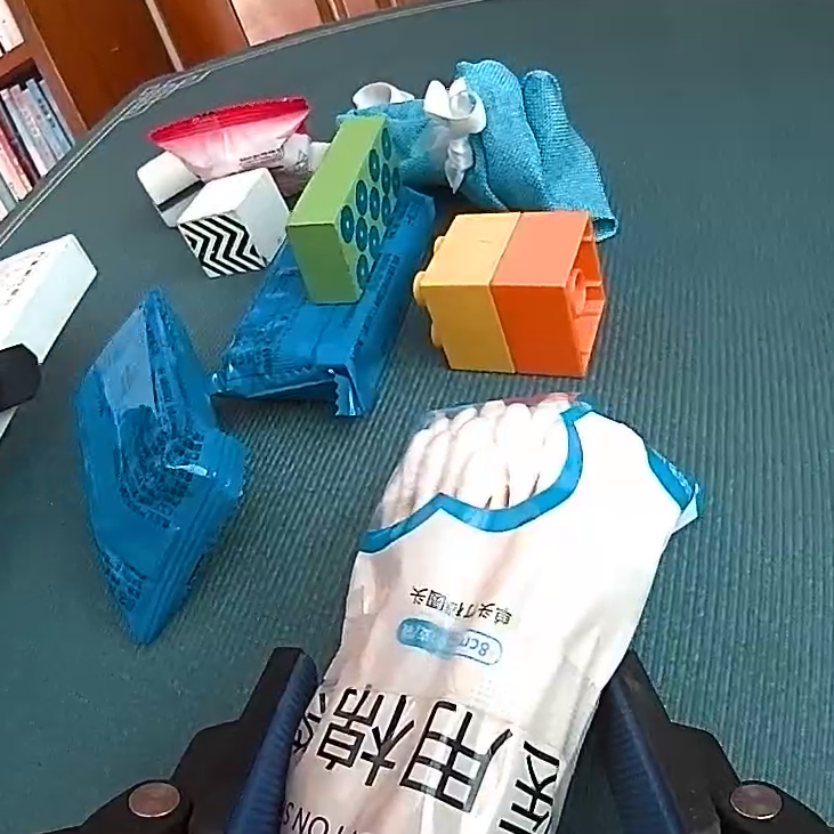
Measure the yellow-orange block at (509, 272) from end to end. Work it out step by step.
Real size ≈ 4.3 cm
Edges: (509, 212), (509, 372)
Size in pixels = 372 - 212 = 160 px
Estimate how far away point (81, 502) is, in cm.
20.7
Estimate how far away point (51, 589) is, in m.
0.187
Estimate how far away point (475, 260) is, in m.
0.173
